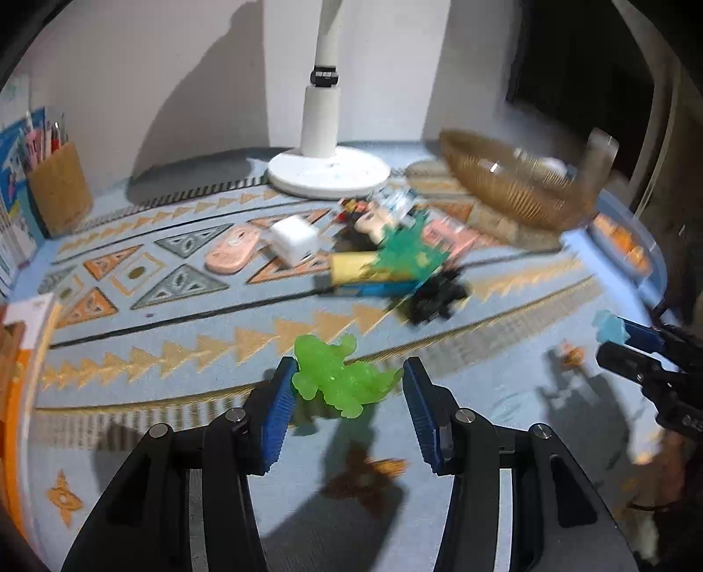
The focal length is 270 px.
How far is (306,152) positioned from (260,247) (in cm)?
18.7

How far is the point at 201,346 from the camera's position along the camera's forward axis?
0.491 feet

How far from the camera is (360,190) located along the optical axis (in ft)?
0.92

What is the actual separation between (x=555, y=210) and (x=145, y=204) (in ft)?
1.60

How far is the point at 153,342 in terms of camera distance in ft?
0.48

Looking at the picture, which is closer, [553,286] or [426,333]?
[426,333]

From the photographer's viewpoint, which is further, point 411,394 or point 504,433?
point 411,394

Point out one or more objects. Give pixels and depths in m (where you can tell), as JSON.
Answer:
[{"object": "bright green translucent toy lizard", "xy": [341, 374], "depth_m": 0.112}, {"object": "pen holder", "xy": [57, 189]}]

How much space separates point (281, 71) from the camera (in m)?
0.28

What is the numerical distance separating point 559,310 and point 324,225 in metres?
0.25

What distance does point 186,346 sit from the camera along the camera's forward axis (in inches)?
5.83

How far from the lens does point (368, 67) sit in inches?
12.10

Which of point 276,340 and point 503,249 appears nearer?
point 276,340

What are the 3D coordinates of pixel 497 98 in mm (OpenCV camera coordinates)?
(306, -399, 382)

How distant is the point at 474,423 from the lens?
2.74 inches

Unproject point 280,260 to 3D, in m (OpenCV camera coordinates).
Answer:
(-0.055, -0.026, 0.210)

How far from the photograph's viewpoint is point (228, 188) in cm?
29.1

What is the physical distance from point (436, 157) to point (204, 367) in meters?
0.49
